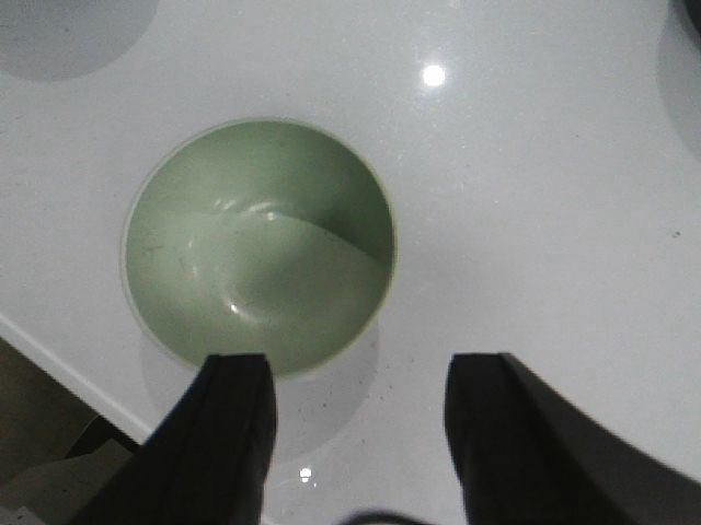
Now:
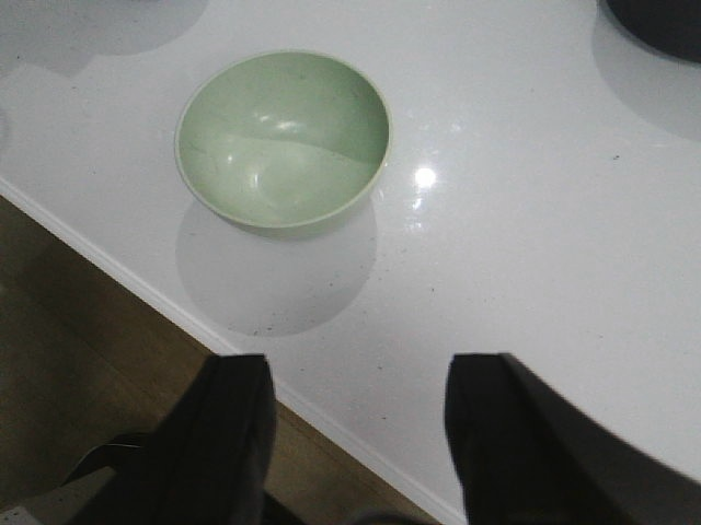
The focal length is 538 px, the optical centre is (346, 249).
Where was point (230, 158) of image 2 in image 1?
[195, 246]
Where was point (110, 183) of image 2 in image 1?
[49, 263]
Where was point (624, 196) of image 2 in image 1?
[683, 288]
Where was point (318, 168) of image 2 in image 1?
[306, 253]
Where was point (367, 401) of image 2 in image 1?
out of view
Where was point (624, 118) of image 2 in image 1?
[691, 176]
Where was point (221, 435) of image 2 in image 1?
on the gripper
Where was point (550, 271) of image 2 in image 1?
[586, 390]
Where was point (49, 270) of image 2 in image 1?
hidden
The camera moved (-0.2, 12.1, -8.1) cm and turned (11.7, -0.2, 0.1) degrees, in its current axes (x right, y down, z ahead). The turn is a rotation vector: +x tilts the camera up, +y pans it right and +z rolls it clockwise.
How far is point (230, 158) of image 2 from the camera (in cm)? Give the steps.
Match in image 1: (195, 246)
Lens distortion: small
Without the rotation = (195, 246) rotated by (-11.7, 0.2, -0.1) degrees = (194, 358)
Disparity in y = 358 - 158 = 200 px
Pixels from centre = 358 - 249 = 109 px
Depth = (focal length · move down - pixels from centre · move ahead) / disparity = (538 · 12.1 - 109 · (-8.1)) / 200 = (6509.8 - (-882.9)) / 200 = 7392.7 / 200 = 37.0 cm
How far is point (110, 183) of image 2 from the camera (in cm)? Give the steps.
Match in image 1: (49, 263)
Lens distortion: small
Without the rotation = (49, 263) rotated by (-11.7, 0.2, -0.1) degrees = (44, 375)
Disparity in y = 375 - 183 = 192 px
Pixels from centre = 375 - 249 = 126 px
Depth = (focal length · move down - pixels from centre · move ahead) / disparity = (538 · 12.1 - 126 · (-8.1)) / 192 = (6509.8 - (-1020.6)) / 192 = 7530.4 / 192 = 39.2 cm
